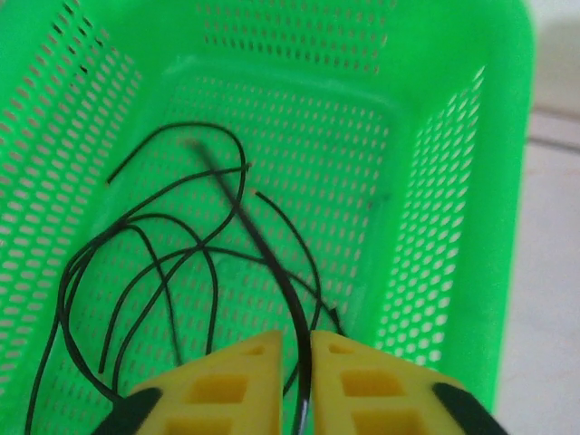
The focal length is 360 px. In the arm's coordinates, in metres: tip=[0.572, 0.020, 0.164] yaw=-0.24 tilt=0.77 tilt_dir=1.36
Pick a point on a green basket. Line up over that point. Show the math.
Green basket: pixel (453, 227)
Spot straight below the gripper: (296, 349)
Gap right in the picture ≈ 0.069 m
Gap up in the picture ≈ 0.050 m
Picture right, in the arm's axes = (cos(yaw), sin(yaw)) = (cos(-0.24), sin(-0.24)) = (0.971, -0.238)
Picture up, in the arm's axes = (-sin(yaw), cos(yaw)) = (0.238, 0.971)
Move = gap right × picture right + gap up × picture up = 0.069 × (0.971, -0.238) + 0.050 × (0.238, 0.971) = (0.079, 0.032) m
Goal = tip + move = (0.572, 0.020) + (0.079, 0.032) = (0.651, 0.052) m
Length of the move = √(0.079² + 0.032²) = 0.085 m
Lined up to begin with (within 0.02 m)? 0.085 ≥ 0.02, so no
